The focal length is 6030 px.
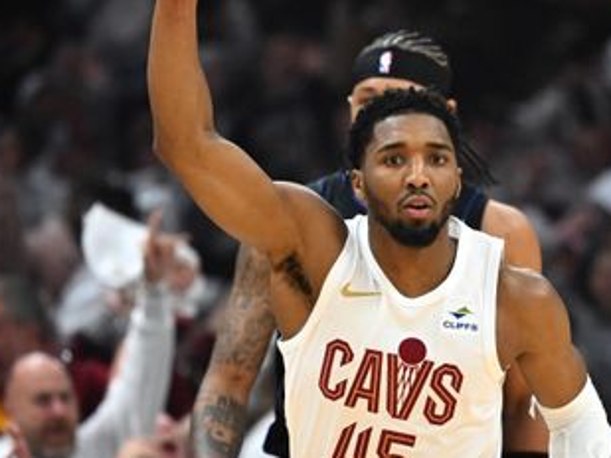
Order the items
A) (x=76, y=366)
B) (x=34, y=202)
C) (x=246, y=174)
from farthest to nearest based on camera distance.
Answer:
1. (x=34, y=202)
2. (x=76, y=366)
3. (x=246, y=174)

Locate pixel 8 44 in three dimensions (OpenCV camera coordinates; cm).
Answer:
(-165, -103, 3355)

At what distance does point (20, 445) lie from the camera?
19326 millimetres

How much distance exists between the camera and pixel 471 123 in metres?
34.6

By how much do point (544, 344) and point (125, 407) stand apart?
344 inches

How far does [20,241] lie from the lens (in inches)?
1155

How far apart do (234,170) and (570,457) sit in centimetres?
123

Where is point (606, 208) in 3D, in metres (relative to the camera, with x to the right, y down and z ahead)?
(1.62, -0.11, 32.42)

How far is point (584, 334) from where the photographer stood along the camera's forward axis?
30.7 meters

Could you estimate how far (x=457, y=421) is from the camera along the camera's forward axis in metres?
13.3

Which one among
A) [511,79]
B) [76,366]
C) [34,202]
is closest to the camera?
[76,366]

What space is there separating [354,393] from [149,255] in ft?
28.0

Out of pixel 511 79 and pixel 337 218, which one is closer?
pixel 337 218

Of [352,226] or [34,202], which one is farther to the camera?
[34,202]

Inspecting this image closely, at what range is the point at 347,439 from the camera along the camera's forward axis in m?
13.3

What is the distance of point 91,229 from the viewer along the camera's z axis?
23208 millimetres

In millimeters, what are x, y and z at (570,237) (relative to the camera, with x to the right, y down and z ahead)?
(1396, 47, 31747)

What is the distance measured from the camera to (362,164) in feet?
44.3

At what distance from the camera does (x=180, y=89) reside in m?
12.9

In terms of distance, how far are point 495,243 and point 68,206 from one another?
1597 cm

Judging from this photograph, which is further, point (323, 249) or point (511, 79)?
point (511, 79)

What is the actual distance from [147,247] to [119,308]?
163 cm

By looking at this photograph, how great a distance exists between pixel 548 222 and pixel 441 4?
14.9 ft
